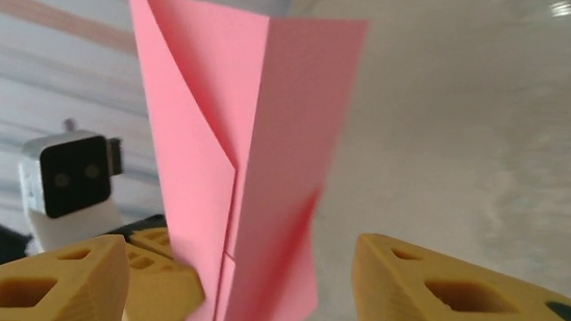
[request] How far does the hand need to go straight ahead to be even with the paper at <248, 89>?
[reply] 72 mm
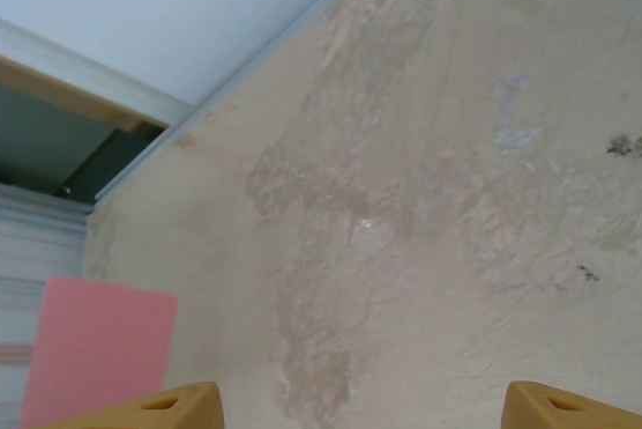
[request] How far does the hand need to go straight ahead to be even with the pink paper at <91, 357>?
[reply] 173 mm
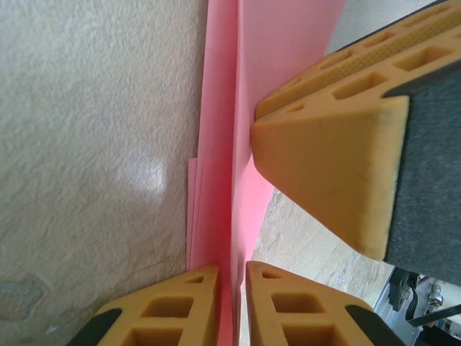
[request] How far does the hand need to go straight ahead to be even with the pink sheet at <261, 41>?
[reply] 22 mm
